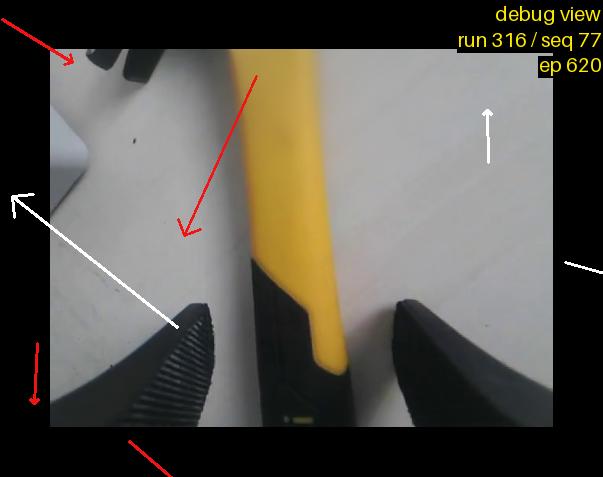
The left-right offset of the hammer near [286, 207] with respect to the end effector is 0.2 inches to the left.
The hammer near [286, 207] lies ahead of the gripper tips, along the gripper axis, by 0.2 inches.
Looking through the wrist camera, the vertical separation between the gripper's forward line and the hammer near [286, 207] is 1.5 inches up.
